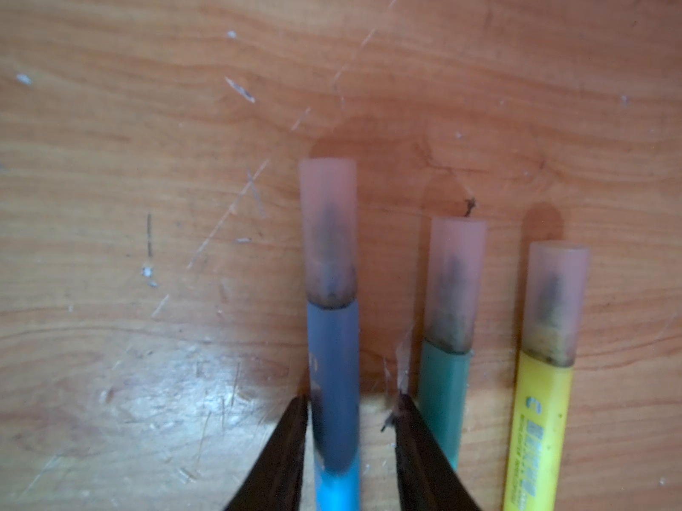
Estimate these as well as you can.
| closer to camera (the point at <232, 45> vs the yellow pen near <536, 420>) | point at <232, 45> |
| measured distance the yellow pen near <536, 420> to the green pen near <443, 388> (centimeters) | 4 |
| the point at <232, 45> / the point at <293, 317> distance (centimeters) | 7 |
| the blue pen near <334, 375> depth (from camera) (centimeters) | 8 |
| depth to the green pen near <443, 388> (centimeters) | 9 |
